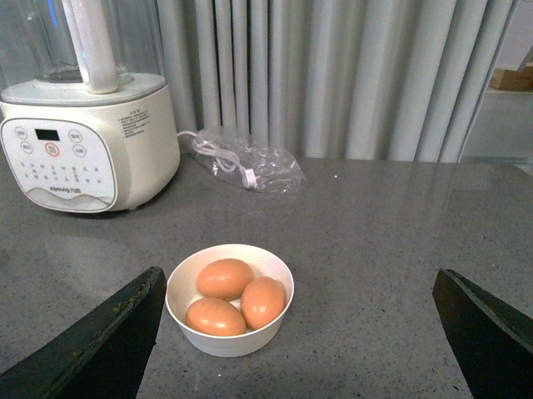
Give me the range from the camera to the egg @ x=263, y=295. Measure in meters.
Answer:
0.306 m
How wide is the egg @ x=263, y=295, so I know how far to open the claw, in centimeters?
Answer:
4.4 cm
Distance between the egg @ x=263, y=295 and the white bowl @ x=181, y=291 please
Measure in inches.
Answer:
3.3 in
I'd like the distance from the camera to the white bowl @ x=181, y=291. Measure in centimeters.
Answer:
32.8 cm
